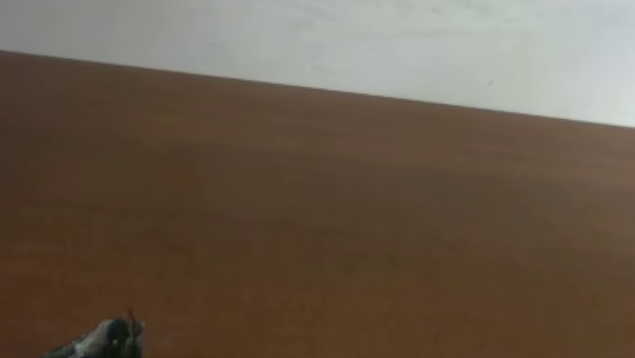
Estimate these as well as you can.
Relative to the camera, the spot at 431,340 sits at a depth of 12.5 inches.
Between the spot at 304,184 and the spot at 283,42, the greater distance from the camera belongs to the spot at 283,42.
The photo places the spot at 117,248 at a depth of 14.8 inches.
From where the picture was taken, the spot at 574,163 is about 20.2 inches away.
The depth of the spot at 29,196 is 16.5 inches.
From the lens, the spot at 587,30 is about 21.3 inches away.
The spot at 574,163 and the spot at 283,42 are 12.9 inches apart.
